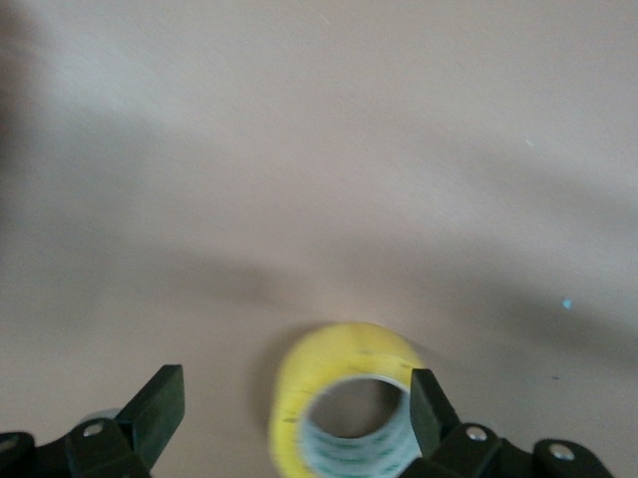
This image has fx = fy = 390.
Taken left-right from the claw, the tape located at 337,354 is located 19 mm to the right.
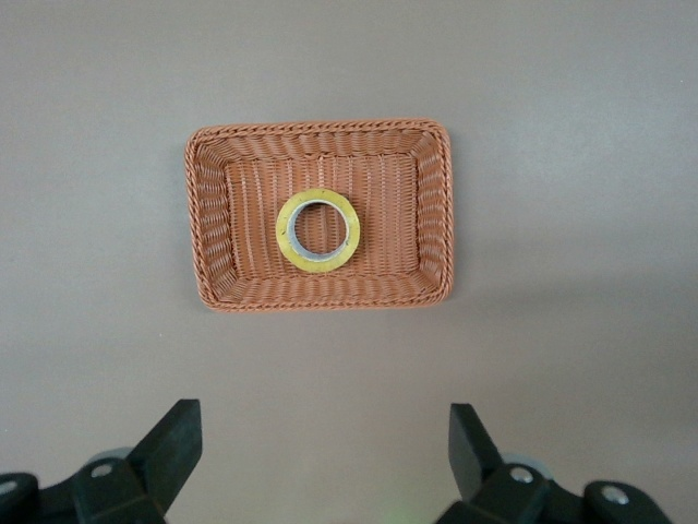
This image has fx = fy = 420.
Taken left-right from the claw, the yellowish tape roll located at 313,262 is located 43 mm to the left.
